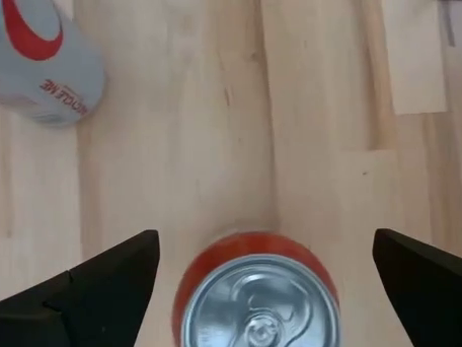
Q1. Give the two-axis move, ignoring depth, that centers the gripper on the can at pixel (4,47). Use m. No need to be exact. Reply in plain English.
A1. 0.11 meters to the left and 0.06 meters up to line up with the can at pixel (4,47).

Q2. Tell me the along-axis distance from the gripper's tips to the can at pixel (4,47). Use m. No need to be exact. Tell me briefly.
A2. 0.05 meters or so.

